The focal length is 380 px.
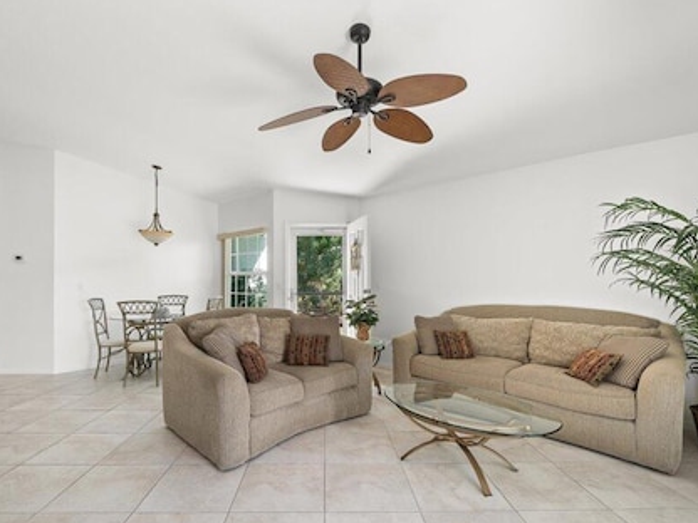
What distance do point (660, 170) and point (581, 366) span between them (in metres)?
1.91

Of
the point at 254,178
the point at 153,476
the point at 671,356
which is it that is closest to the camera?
the point at 153,476

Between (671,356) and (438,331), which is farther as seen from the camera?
(438,331)

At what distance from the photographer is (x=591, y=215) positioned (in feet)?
12.3

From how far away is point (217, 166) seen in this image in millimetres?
4822

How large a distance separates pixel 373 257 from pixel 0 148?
4891 mm

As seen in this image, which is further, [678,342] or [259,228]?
[259,228]

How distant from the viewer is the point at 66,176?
15.4ft

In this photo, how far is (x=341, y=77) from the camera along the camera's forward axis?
198 centimetres

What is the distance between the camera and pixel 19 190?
452cm

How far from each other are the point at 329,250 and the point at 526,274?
103 inches

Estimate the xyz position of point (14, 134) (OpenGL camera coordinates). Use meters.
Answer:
(-3.83, 1.43, -4.20)

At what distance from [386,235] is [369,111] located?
3.15m

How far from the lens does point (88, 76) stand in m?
2.97

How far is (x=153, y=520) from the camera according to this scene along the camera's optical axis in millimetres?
1728

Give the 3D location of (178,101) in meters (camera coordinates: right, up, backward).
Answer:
(-1.48, 1.36, -3.27)

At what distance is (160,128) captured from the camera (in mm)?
3825

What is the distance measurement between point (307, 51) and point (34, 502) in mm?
3050

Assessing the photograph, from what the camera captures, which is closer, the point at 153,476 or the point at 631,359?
the point at 153,476

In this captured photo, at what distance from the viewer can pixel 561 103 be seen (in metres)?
3.07

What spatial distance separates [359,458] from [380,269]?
10.8 ft

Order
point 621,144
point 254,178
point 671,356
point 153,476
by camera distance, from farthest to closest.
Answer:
point 254,178 → point 621,144 → point 671,356 → point 153,476

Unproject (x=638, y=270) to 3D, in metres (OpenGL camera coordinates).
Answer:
(2.46, -0.10, -3.40)
